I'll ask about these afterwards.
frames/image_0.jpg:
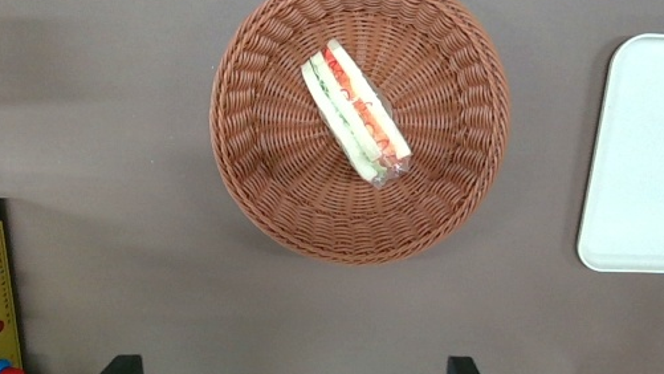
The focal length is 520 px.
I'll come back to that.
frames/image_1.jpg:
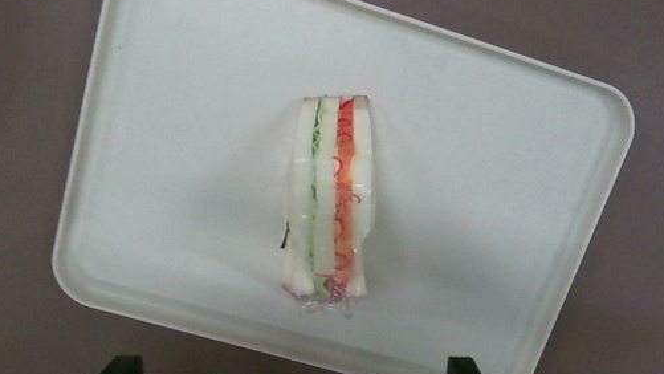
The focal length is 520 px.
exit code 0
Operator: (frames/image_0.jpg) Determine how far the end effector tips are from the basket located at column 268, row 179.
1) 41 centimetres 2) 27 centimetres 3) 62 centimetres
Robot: 1
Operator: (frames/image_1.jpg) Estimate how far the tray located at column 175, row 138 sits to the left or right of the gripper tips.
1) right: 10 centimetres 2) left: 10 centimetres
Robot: 2
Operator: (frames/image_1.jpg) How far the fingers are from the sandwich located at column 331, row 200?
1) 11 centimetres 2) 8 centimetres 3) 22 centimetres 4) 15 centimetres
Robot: 4
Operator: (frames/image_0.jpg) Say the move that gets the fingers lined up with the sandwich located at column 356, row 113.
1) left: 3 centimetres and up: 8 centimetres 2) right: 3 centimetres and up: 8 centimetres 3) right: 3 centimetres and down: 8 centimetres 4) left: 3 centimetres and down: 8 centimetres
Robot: 2
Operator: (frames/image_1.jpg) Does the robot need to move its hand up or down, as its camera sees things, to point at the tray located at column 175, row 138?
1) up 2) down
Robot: 1
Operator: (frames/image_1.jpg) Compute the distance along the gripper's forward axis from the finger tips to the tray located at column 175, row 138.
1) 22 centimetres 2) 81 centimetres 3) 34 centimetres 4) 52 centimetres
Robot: 1
